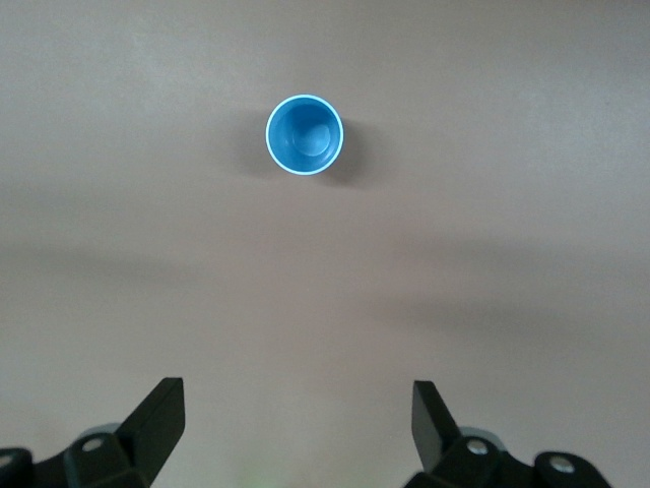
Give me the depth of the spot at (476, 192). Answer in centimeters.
The camera is 50.8 centimeters from the spot at (476, 192).
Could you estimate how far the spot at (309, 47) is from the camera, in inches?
About 18.6 inches from the camera.
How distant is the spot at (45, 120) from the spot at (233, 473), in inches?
My estimate is 23.1 inches.
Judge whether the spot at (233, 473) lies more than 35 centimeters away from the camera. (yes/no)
Yes
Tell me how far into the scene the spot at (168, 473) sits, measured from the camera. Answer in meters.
Looks like 0.637 meters.
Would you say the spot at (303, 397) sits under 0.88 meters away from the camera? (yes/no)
Yes
